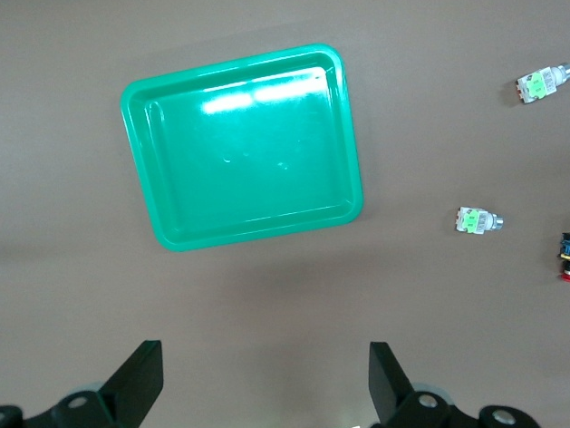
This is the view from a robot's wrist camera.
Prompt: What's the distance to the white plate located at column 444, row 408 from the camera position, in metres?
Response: No white plate visible

